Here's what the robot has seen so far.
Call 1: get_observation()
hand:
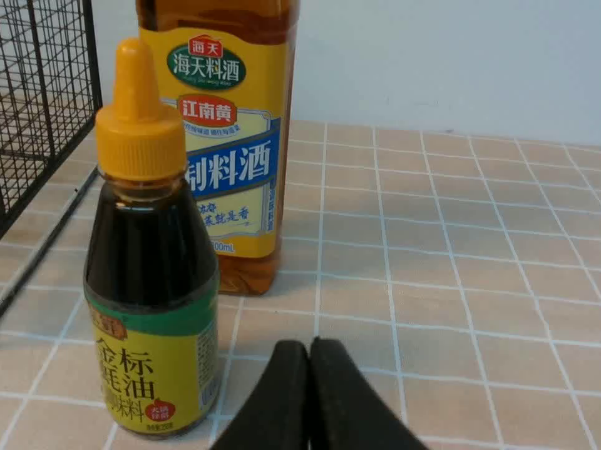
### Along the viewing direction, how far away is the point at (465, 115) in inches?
Looks like 23.2 inches.

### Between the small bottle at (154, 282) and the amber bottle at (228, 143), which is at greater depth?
My answer is the amber bottle.

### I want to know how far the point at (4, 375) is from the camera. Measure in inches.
Approximately 11.9 inches.

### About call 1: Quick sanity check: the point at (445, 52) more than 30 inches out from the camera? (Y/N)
N

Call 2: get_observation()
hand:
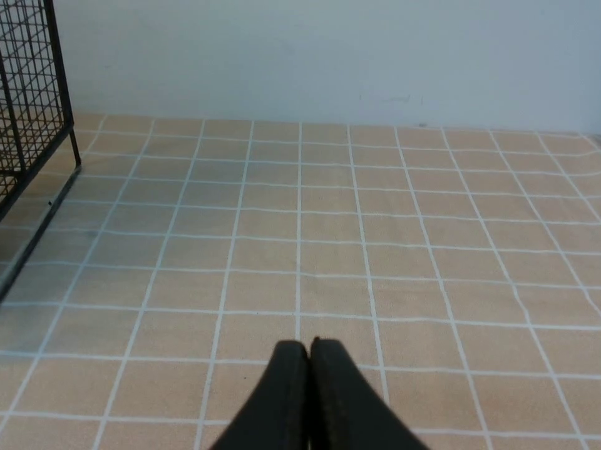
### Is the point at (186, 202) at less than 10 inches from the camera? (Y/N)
N

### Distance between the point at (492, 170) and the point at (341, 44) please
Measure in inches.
About 7.4 inches apart.

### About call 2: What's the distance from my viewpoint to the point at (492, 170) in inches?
The point at (492, 170) sits about 20.9 inches away.

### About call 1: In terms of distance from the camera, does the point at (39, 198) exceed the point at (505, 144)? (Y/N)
N

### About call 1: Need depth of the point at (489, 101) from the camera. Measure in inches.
Its depth is about 22.8 inches.

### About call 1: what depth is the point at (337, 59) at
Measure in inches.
Roughly 22.1 inches from the viewpoint.

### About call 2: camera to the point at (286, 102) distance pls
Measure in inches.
The camera is 23.1 inches from the point at (286, 102).

